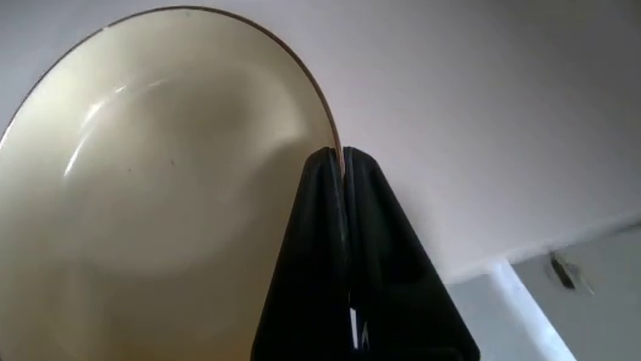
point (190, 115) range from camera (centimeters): 16.8
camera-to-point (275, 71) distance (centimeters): 15.5
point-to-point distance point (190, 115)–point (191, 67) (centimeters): 2.0
